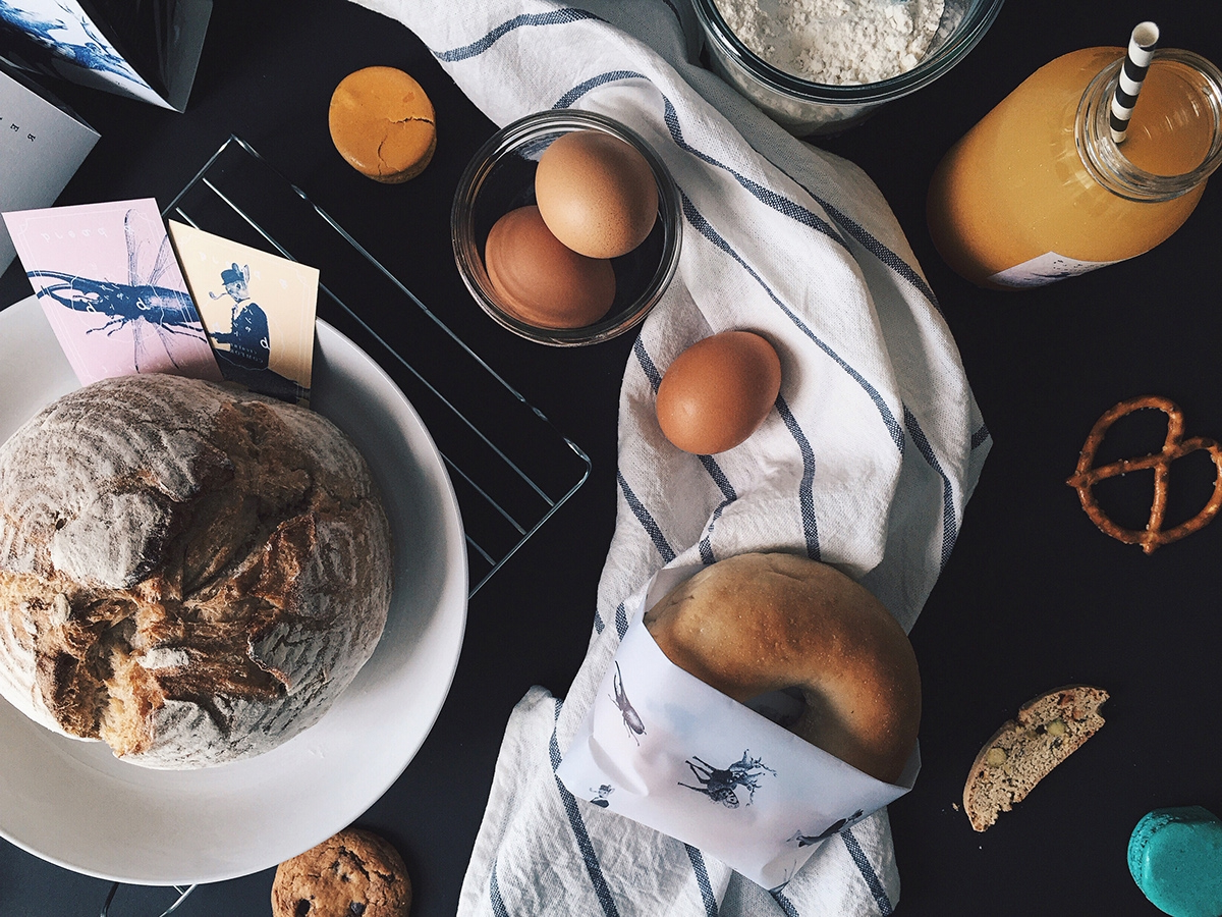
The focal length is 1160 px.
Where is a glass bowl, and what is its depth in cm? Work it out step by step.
Location: (514, 191)
Edge pixels: (470, 161), (659, 299)
Span in the image = sqrt((659 - 470)**2 + (299 - 161)**2) = 234 px
True span ~ 9.8 cm
Depth = focal length * true span / span in the image = 1160 * 9.8 / 234 = 48.6 cm
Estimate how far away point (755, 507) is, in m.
0.493
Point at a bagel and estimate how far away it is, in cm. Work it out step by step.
Location: (800, 652)
Edge pixels: (680, 583), (918, 720)
Span in the image = sqrt((918 - 680)**2 + (720 - 583)**2) = 275 px
True span ~ 10.9 cm
Depth = focal length * true span / span in the image = 1160 * 10.9 / 275 = 46.0 cm
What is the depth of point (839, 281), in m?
0.465
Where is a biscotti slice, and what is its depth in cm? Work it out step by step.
Location: (1031, 750)
Edge pixels: (965, 811), (1098, 687)
Span in the image = sqrt((1098 - 965)**2 + (811 - 687)**2) = 182 px
True span ~ 8.2 cm
Depth = focal length * true span / span in the image = 1160 * 8.2 / 182 = 52.3 cm
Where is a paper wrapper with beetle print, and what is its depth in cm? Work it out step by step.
Location: (713, 760)
Edge pixels: (595, 699), (839, 829)
Span in the image = sqrt((839 - 595)**2 + (829 - 699)**2) = 276 px
True span ~ 11.0 cm
Depth = focal length * true span / span in the image = 1160 * 11.0 / 276 = 46.2 cm
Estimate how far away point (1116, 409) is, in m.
0.516
